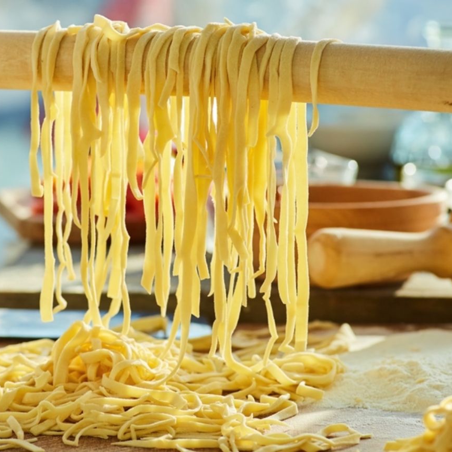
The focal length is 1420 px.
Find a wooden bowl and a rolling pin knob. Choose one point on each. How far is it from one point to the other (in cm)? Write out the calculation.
Wooden bowl: at (373, 208), depth: about 108.4 cm
Rolling pin knob: at (385, 254), depth: about 102.8 cm
Difference across the image: about 3.4 cm
Depth difference = 108.4 - 102.8 = 5.6 cm
Distance = sqrt(difference across the image^2 + depth difference^2) = sqrt(3.4^2 + 5.6^2) = 6.6 cm
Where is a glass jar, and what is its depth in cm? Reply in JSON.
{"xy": [450, 131], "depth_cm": 163.0}
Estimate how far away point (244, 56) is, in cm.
81.3
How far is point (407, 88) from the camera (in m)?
0.77
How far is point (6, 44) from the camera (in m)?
0.83
